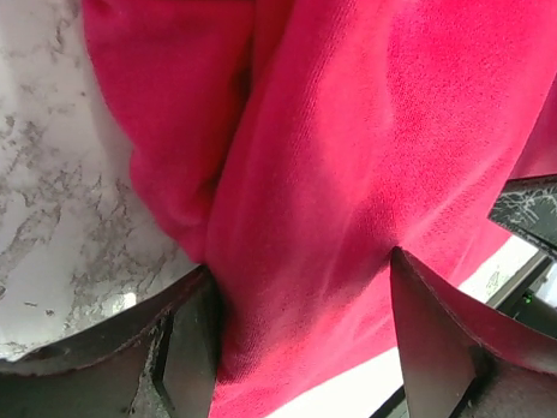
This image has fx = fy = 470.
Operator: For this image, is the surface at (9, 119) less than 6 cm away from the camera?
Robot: No
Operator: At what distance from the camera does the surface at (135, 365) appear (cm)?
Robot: 7.5 cm
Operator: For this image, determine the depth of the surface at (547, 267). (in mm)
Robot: 599 mm
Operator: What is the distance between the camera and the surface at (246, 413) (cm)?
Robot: 16.5 cm
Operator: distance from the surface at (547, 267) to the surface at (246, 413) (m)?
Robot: 0.569 m
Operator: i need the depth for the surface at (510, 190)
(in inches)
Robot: 6.5 in
